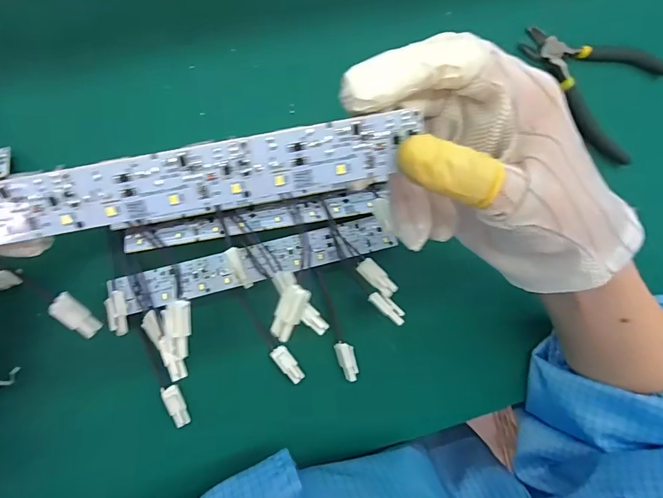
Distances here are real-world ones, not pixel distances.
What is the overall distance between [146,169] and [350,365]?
0.673 feet

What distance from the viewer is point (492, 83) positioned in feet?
0.532

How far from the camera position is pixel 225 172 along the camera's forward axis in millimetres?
153

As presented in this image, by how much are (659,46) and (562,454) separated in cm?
63.3

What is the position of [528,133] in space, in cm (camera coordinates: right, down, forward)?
(7.5, -4.6, 17.3)

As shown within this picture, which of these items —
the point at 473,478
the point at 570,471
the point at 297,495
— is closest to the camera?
the point at 297,495

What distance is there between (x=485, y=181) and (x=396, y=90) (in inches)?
1.80

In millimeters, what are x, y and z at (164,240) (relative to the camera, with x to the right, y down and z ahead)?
(-107, -7, 258)

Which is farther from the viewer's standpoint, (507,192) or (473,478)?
(473,478)

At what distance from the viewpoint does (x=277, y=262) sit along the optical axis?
11.19 inches

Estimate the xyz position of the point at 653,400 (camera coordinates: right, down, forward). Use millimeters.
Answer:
(186, 87, 282)

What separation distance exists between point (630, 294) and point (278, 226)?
0.199 meters

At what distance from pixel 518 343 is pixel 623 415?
7.4 centimetres

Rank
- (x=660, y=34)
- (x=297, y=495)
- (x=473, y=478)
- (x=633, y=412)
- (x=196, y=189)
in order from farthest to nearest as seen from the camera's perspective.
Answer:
(x=660, y=34), (x=473, y=478), (x=633, y=412), (x=297, y=495), (x=196, y=189)

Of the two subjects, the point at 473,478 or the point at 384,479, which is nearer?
the point at 384,479

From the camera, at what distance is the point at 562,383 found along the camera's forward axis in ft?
1.028

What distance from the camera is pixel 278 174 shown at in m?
0.158

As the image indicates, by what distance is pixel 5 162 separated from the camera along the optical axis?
0.239 meters

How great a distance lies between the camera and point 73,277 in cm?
25.9

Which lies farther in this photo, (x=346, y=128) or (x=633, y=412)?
(x=633, y=412)

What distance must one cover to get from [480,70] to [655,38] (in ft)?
2.254

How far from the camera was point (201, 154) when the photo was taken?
147mm

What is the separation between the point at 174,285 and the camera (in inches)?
10.56
